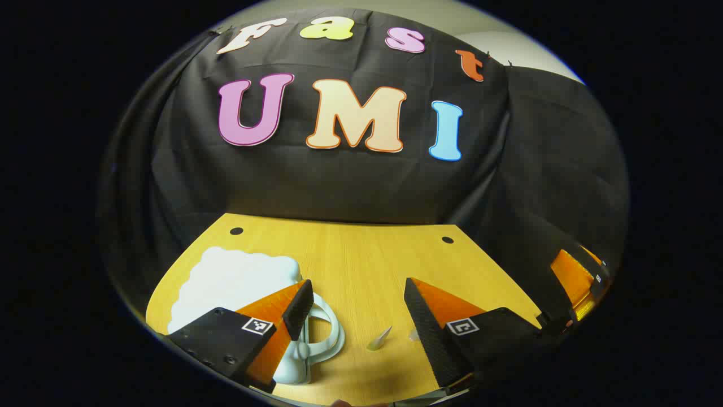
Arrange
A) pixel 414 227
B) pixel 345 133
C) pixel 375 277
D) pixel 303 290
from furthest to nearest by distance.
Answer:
pixel 414 227, pixel 345 133, pixel 375 277, pixel 303 290

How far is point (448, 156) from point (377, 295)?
629 mm

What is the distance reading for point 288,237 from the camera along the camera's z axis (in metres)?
0.522

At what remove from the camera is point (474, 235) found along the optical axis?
810 mm

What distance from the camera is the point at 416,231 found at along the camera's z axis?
0.689m

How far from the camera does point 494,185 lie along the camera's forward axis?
2.343ft

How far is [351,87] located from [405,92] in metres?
0.190

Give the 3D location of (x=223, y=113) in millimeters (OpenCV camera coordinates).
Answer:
(-494, -375, 416)

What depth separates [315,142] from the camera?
549 mm

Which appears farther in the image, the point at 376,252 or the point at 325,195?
the point at 325,195

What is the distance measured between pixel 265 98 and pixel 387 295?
742 millimetres

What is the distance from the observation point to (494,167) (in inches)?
27.66

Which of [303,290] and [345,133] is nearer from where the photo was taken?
[303,290]

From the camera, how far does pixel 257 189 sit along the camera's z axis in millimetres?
601

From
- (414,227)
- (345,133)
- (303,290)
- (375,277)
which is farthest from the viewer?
(414,227)

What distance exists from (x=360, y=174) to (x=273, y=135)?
13.62 inches

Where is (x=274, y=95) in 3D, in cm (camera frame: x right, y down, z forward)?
(-28.4, -41.2, 43.1)

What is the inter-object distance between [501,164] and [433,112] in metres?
0.456

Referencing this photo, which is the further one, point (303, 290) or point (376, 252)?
point (376, 252)

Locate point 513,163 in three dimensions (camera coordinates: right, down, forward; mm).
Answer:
(699, -229, 596)

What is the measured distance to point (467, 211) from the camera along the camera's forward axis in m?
0.787

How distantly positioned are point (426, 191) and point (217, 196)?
0.889 meters

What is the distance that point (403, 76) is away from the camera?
472mm
